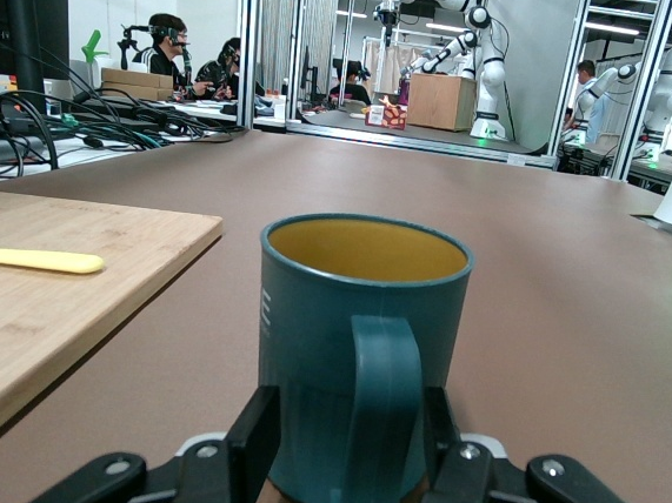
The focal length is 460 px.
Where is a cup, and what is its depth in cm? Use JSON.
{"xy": [365, 290], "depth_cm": 13.8}
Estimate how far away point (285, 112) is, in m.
1.981
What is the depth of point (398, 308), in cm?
14.2
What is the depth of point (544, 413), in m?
0.242
